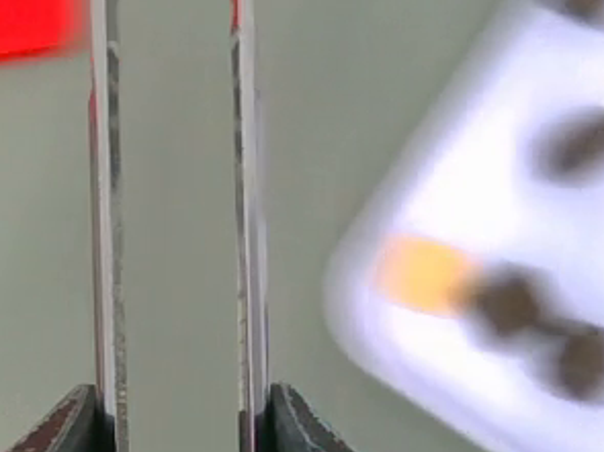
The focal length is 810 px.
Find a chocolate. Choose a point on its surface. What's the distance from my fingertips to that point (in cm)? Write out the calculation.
Where the fingertips would meet: pixel (184, 402), depth ≈ 14.9 cm
Chocolate: pixel (506, 305), depth ≈ 29.3 cm
Ahead = object depth - fingertip depth = 29.3 - 14.9 = 14.4 cm
Right of the fingertips ≈ 11.4 cm
Down from the fingertips ≈ -1.6 cm
Total distance = √(ahead² + right² + down²) = √(14.4² + 11.4² + (-1.6)²) = 18.4 cm
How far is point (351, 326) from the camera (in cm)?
31.0
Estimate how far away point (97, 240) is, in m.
0.341
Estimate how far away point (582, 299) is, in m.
0.300
